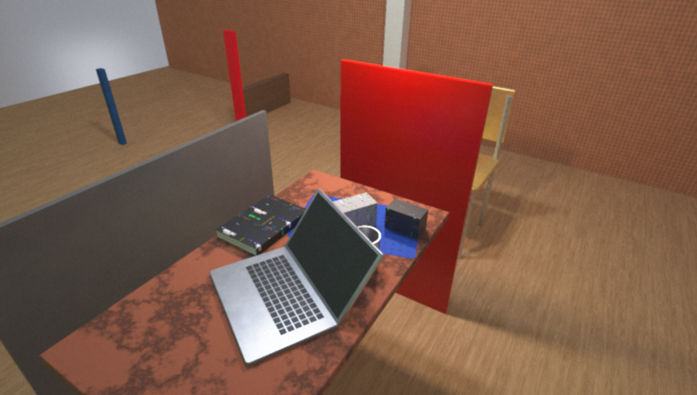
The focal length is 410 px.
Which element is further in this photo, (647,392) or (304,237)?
(647,392)

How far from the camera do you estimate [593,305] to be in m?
1.98

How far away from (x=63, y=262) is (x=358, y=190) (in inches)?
36.57

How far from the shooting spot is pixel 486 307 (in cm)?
195.9

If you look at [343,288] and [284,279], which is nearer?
[343,288]

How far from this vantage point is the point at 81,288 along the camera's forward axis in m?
1.18

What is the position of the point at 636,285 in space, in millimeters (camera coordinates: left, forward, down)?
(-1485, 2097, 455)

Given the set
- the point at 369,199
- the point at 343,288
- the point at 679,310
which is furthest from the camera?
the point at 679,310

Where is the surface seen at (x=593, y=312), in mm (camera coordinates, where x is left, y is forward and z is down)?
(-1167, 1942, 547)

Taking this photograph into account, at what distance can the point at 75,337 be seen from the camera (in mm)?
932

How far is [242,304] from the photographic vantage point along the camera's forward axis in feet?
3.31

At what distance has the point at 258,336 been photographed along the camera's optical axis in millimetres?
928

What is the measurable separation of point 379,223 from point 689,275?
1942 millimetres

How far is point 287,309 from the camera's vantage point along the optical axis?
997 millimetres

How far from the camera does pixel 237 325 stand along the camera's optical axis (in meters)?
0.95

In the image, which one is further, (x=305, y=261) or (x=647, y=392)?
(x=647, y=392)

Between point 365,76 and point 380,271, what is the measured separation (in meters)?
0.81

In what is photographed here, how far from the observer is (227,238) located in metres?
1.23

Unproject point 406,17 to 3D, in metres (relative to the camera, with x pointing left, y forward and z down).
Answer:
(-0.384, 2.694, -1.189)

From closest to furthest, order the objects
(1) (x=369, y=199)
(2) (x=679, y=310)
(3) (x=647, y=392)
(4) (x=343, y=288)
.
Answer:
(4) (x=343, y=288)
(1) (x=369, y=199)
(3) (x=647, y=392)
(2) (x=679, y=310)

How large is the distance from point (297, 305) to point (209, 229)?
70.4 cm

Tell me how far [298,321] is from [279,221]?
39.2 cm

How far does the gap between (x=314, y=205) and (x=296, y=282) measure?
221 mm
